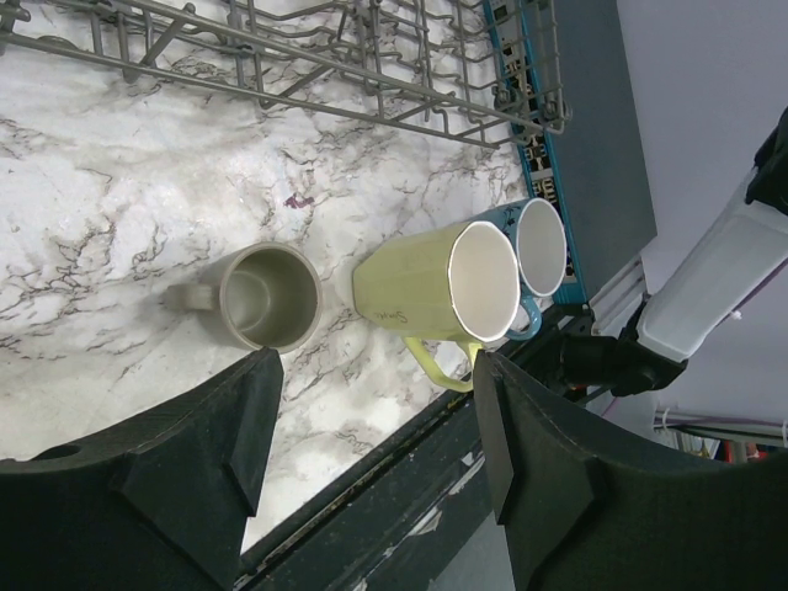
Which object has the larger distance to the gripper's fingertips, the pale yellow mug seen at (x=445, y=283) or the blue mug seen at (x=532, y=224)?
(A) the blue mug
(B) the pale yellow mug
(A) the blue mug
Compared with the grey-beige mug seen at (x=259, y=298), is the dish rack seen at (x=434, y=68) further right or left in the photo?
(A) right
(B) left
(A) right
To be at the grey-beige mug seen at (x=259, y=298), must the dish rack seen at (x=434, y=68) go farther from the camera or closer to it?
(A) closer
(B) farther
(A) closer
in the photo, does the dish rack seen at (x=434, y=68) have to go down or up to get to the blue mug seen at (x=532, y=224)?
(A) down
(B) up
(A) down
